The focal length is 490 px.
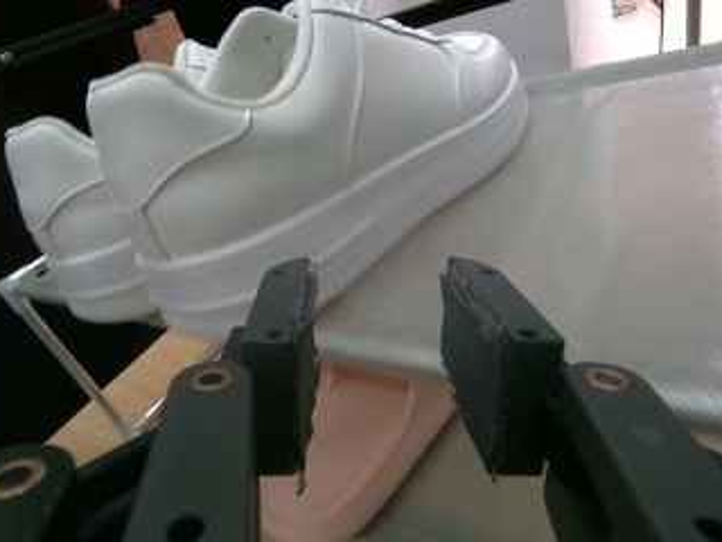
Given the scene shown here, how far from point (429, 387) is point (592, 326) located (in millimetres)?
195

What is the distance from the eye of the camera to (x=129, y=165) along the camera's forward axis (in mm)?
162

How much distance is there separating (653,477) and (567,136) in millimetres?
243

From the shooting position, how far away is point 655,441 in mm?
59

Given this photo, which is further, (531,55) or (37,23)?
(531,55)

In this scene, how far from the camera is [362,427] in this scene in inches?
13.36

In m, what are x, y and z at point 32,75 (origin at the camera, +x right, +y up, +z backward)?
(-0.757, 0.450, -1.084)

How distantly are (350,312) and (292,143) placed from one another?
0.068m

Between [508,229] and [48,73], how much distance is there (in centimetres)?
128.3

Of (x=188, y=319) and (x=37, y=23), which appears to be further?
(x=37, y=23)

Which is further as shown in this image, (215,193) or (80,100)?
(80,100)

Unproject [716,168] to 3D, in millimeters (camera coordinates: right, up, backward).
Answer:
(141, 41, -201)

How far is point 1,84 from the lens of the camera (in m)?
1.032

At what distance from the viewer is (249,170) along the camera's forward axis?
0.571 feet

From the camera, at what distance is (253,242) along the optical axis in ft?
0.581

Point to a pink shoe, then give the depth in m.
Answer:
(368, 441), 0.328 m

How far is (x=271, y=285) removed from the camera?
0.307 ft

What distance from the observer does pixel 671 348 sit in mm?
142
